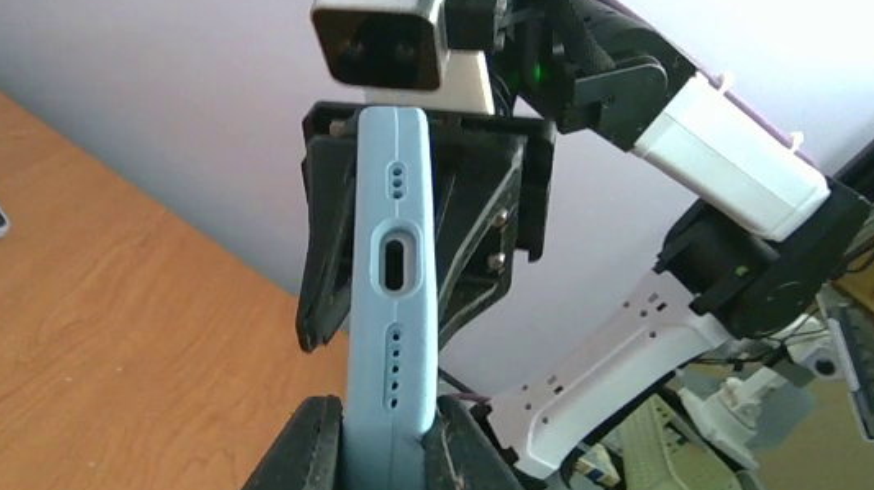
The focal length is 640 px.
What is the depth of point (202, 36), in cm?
77.3
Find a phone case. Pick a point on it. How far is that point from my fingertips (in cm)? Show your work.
Where the fingertips would meet: pixel (377, 436), depth ≈ 9.5 cm
Phone case: pixel (394, 340), depth ≈ 8.6 cm
Ahead = object depth - fingertip depth = 8.6 - 9.5 = -0.9 cm
Right of the fingertips ≈ 0.2 cm
Down from the fingertips ≈ -1.6 cm
Straight-line distance = √(ahead² + right² + down²) = √((-0.9)² + 0.2² + (-1.6)²) = 1.8 cm
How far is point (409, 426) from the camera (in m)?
0.08
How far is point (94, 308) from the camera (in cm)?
57.9
